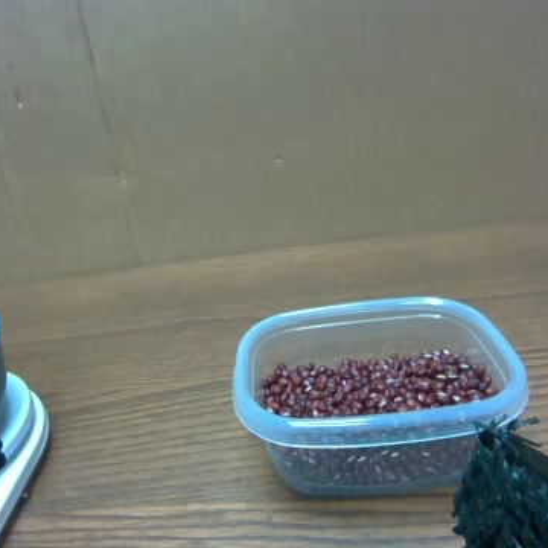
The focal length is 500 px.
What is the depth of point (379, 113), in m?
0.561
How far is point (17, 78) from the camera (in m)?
0.563
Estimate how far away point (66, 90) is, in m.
0.567
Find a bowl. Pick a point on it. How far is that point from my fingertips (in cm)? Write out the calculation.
Where the fingertips would meet: pixel (230, 452), depth ≈ 9.5 cm
Bowl: pixel (385, 454), depth ≈ 25.9 cm
Ahead = object depth - fingertip depth = 25.9 - 9.5 = 16.4 cm
Right of the fingertips ≈ 8.1 cm
Down from the fingertips ≈ 6.2 cm
Distance = √(ahead² + right² + down²) = √(16.4² + 8.1² + 6.2²) = 19.3 cm
